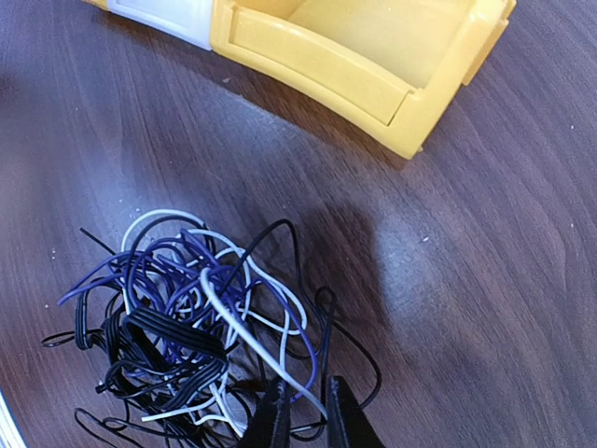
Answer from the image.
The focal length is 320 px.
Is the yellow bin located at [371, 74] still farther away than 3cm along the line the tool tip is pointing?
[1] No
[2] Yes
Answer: [2] Yes
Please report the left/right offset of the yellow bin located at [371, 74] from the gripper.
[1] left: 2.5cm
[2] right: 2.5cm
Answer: [2] right: 2.5cm
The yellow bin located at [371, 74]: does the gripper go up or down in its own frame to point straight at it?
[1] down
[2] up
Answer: [2] up
